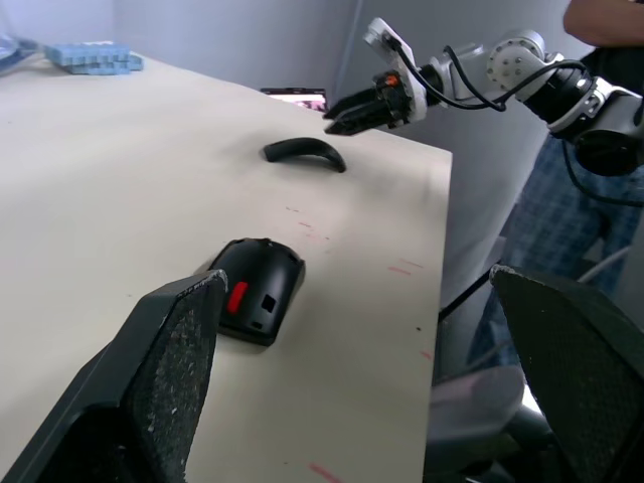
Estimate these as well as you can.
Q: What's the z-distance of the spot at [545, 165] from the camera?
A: 80.9 cm
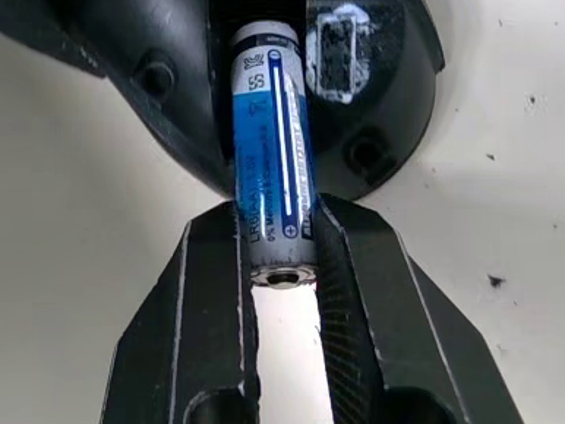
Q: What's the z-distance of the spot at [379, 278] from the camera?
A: 7.2 cm
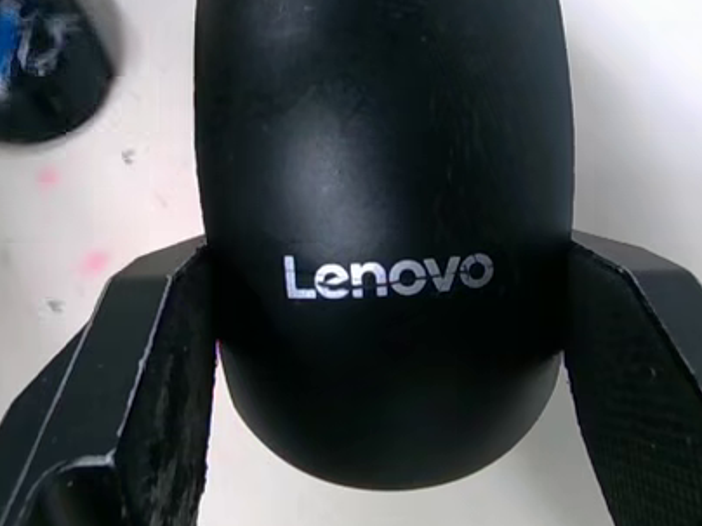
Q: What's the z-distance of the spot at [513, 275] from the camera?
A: 9.0 cm
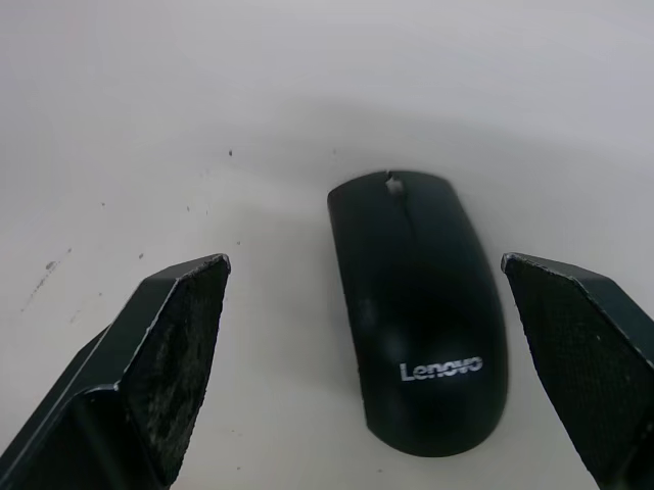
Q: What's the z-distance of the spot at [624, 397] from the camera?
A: 6.0 cm
